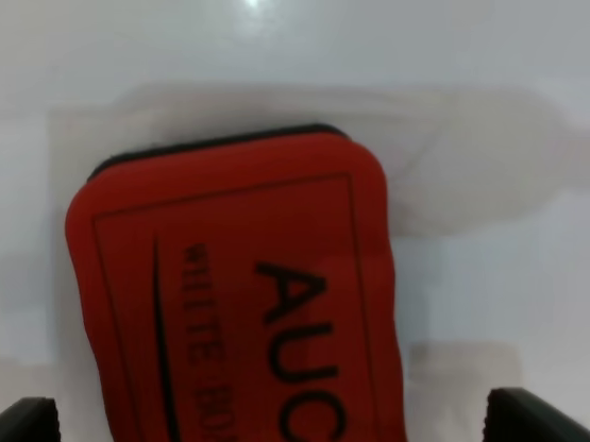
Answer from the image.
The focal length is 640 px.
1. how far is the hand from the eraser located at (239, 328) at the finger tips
About 2.4 cm.
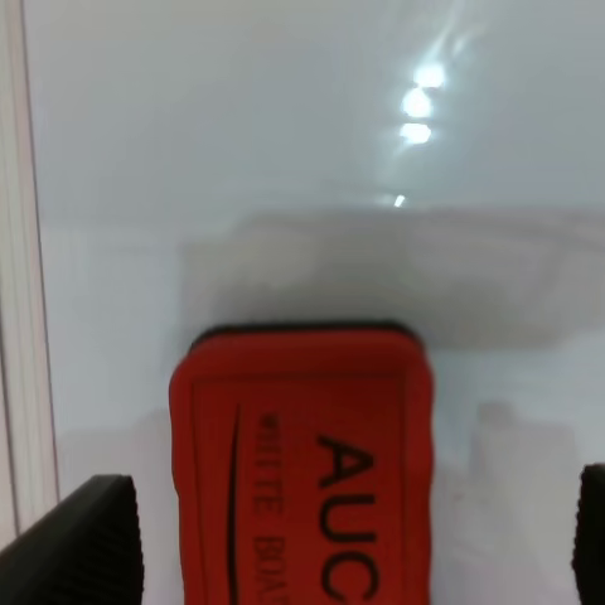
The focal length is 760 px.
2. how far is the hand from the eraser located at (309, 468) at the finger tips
About 3.4 cm.
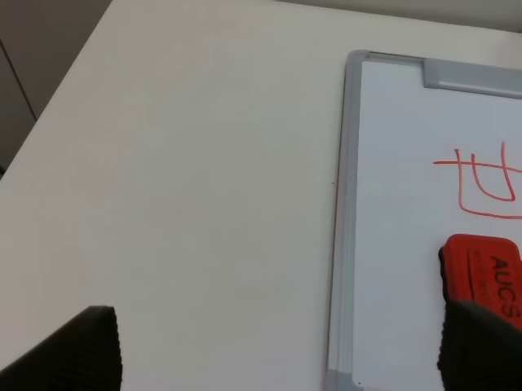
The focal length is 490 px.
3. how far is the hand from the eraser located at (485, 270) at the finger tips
About 30.5 cm.
